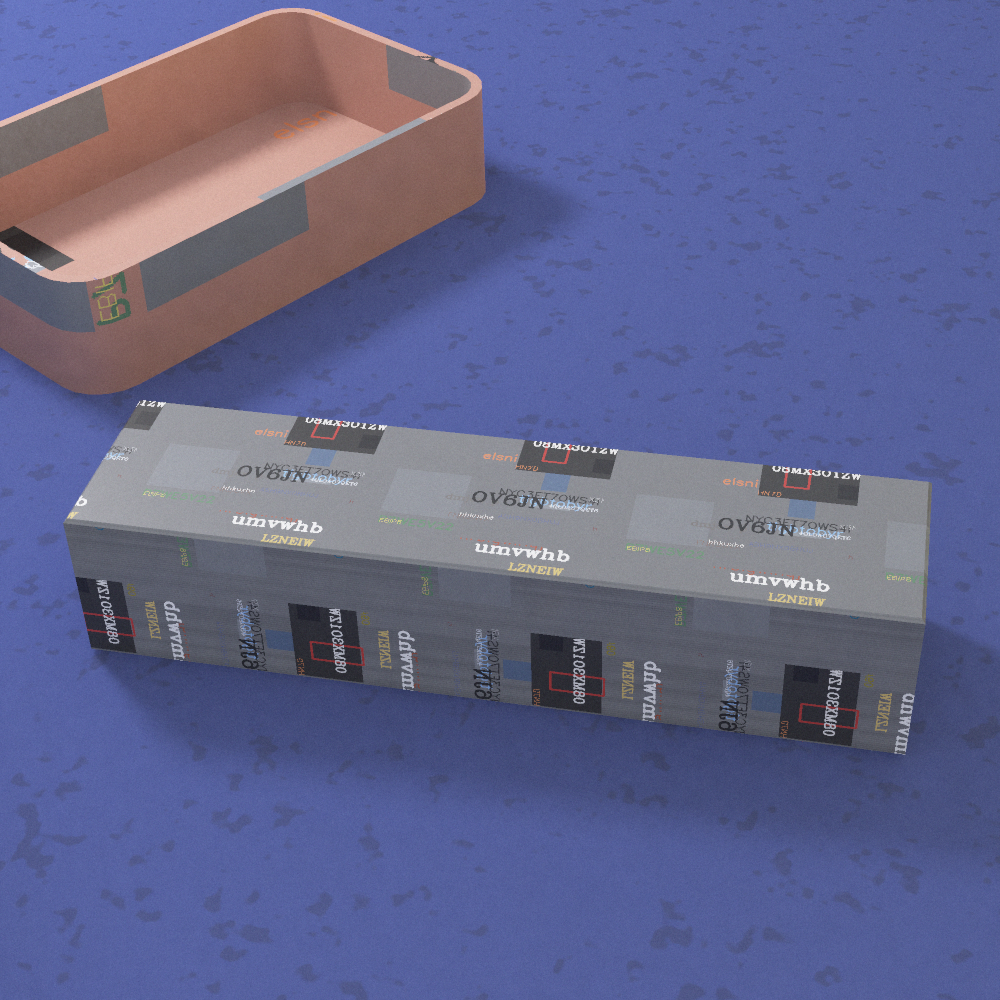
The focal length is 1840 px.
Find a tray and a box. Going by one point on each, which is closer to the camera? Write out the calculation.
Tray: at (209, 160), depth ≈ 57.7 cm
Box: at (511, 571), depth ≈ 36.6 cm
Compare the depths: 36.6 < 57.7
Closer to the camera: box
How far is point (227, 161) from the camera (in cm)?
57.7
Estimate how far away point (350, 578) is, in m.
0.38
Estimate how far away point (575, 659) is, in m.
0.38
